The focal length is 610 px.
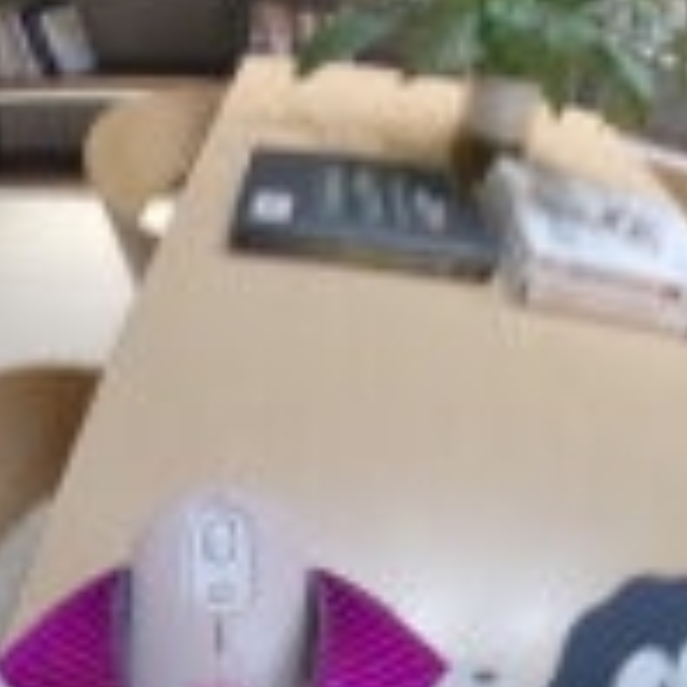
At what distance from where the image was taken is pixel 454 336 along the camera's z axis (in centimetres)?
50.7

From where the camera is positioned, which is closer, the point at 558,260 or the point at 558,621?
the point at 558,621

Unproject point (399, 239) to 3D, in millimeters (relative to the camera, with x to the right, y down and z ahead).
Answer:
(53, -94, 549)

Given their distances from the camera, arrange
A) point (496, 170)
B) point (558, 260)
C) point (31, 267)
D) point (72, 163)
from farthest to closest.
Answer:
1. point (72, 163)
2. point (31, 267)
3. point (496, 170)
4. point (558, 260)

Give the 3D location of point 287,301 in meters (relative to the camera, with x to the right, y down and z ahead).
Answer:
(-0.045, -0.035, 0.506)

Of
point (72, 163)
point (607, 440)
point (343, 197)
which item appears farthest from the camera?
point (72, 163)

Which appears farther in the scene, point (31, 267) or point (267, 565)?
point (31, 267)

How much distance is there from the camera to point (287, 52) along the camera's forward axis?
1806mm

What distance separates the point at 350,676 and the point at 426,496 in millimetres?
288

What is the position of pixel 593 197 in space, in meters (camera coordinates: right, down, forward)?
(0.298, -0.165, 0.652)

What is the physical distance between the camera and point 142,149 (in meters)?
0.872

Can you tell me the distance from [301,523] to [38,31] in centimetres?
202.4

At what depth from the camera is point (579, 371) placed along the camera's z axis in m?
0.502

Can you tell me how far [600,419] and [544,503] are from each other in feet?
0.354

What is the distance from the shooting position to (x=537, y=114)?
100.7 centimetres

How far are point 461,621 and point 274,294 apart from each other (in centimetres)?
30.5

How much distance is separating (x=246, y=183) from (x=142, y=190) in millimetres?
360

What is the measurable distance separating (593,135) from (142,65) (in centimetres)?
164.2

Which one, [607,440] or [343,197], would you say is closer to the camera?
[607,440]

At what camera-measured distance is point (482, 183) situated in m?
0.729

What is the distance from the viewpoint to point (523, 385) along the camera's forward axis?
47.6 centimetres

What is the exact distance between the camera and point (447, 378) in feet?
1.537

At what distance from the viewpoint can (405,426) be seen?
426mm
